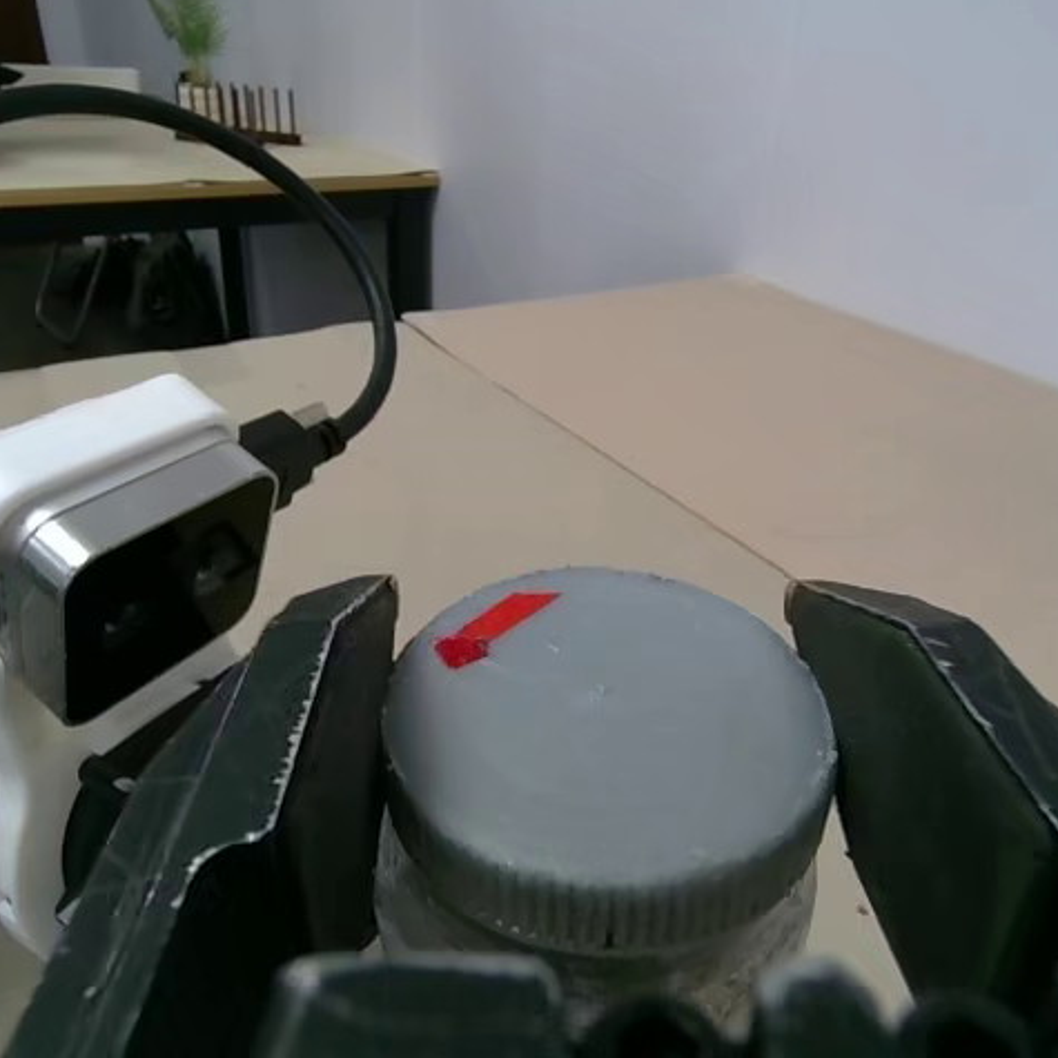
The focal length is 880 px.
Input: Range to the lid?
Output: 82 millimetres
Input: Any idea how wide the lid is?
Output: 42 millimetres
